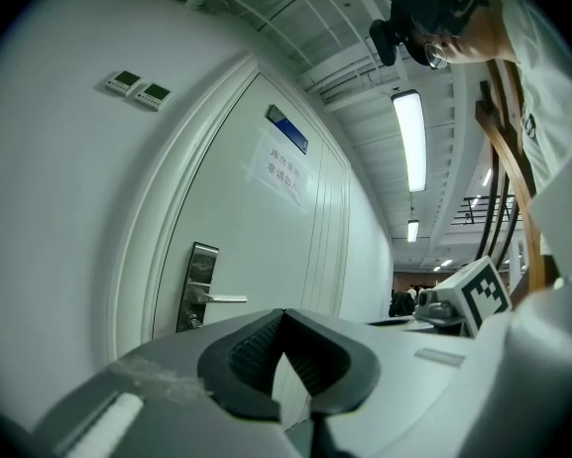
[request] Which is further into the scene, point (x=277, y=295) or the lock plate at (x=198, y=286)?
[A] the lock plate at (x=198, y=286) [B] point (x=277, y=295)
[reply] B
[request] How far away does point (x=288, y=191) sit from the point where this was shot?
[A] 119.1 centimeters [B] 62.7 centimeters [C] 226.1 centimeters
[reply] B
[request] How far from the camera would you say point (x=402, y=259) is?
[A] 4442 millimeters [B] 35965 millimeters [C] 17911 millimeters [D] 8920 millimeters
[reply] A
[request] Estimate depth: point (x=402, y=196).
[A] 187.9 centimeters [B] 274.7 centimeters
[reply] A
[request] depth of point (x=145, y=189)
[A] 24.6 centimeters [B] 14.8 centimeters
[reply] A
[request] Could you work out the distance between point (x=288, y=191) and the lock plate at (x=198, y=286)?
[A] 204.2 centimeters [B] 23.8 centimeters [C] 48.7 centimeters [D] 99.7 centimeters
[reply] C
